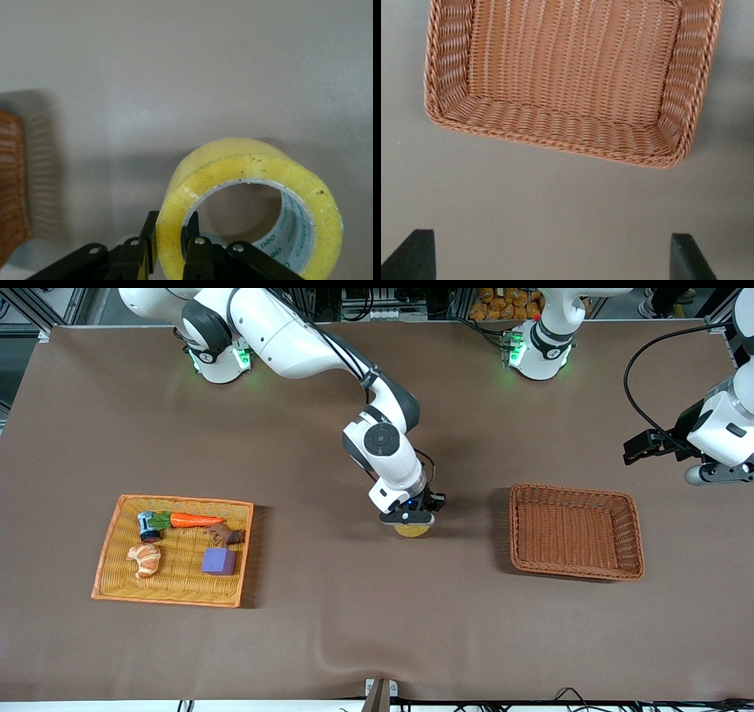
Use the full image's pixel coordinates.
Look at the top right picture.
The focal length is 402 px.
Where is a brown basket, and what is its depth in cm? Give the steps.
Position in the image: (450, 36)
Opposite edges: (428, 23), (708, 75)
Size in pixels = √((708 − 428)² + (75 − 23)²) = 285 px
True size ≈ 34.5 cm
Depth = focal length × true size / size in pixels = 402 × 34.5 / 285 = 48.7 cm
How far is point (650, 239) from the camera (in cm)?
60.4
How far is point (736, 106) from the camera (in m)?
0.55
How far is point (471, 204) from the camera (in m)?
0.60
